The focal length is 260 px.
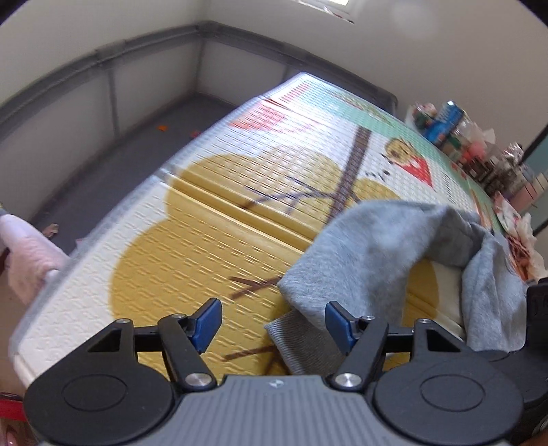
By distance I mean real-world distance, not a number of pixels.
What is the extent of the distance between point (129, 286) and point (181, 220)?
93 millimetres

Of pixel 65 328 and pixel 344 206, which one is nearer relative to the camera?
pixel 65 328

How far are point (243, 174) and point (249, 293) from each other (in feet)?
0.55

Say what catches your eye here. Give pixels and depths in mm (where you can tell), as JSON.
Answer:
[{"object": "play mat", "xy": [192, 261], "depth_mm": 247}, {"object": "grey sweatshirt", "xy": [377, 254]}, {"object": "grey padded playpen wall", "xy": [103, 79], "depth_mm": 797}]

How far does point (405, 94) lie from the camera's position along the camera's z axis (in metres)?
1.14

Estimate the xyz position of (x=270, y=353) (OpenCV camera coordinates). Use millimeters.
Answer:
(-5, 99, 210)

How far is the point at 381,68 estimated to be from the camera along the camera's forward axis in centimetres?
108.5

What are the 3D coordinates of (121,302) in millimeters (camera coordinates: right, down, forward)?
(-144, 58, 202)

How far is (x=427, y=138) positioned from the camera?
2.153ft

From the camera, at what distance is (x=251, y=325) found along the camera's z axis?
0.22m

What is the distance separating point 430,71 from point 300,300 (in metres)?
1.49

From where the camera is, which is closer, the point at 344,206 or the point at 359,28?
the point at 344,206

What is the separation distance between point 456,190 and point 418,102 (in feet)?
3.11

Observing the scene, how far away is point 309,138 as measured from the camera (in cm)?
42.2

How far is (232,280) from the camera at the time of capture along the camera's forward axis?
246 millimetres

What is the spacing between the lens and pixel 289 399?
52 mm

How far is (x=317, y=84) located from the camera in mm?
613

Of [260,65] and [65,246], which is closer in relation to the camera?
[65,246]
